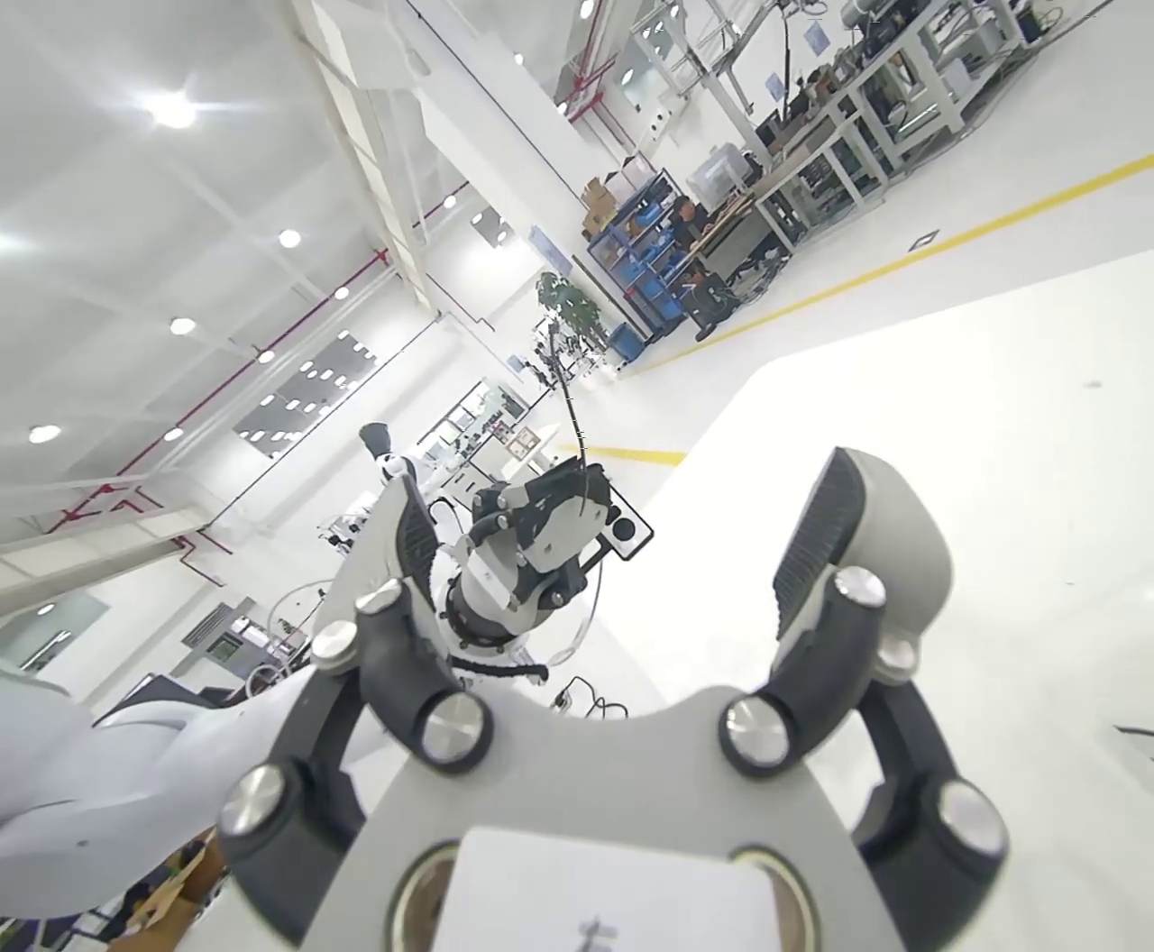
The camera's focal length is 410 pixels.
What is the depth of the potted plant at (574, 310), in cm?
590.0
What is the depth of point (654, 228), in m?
4.735
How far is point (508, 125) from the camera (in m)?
4.411
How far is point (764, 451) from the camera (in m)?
0.558
